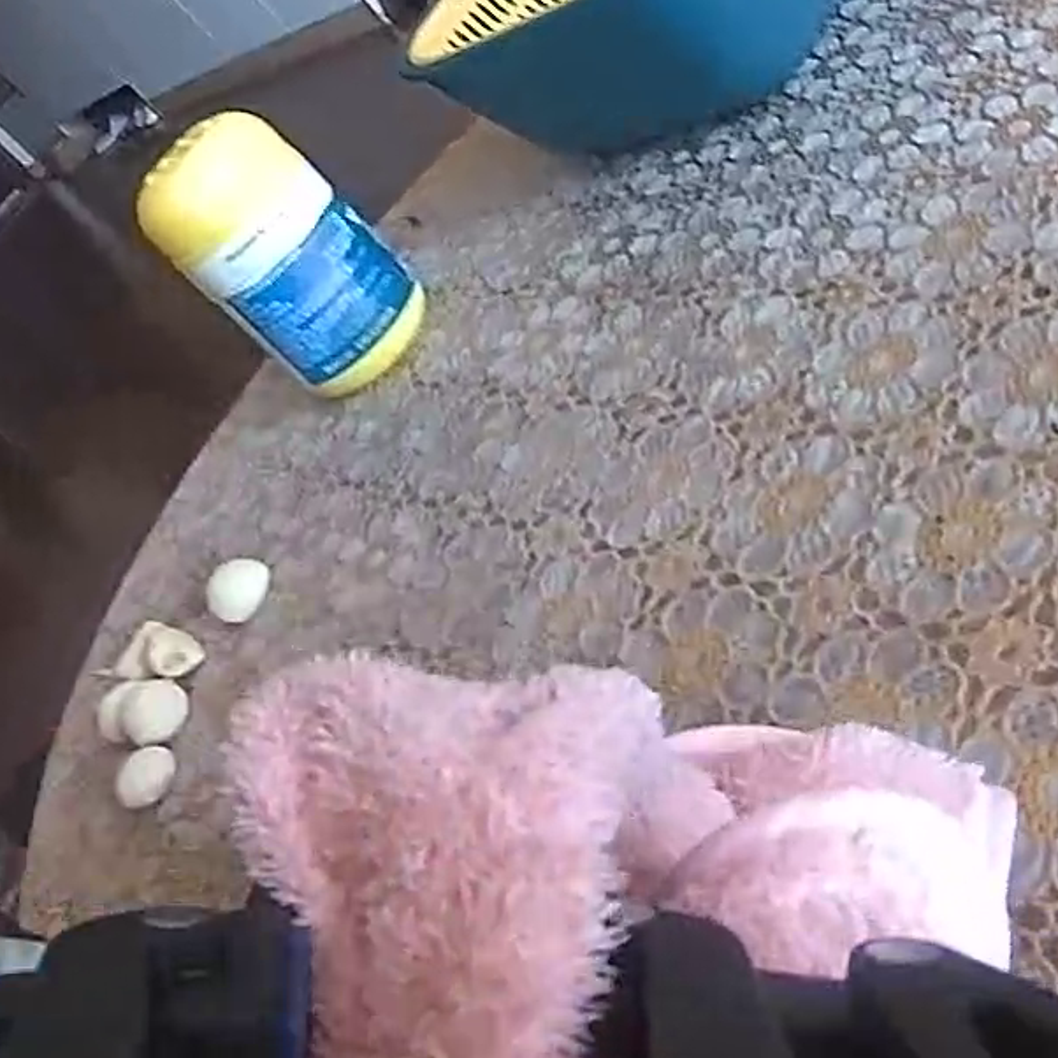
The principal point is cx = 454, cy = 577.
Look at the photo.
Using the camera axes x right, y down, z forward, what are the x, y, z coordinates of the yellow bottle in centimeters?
(-5.8, -12.0, 44.2)
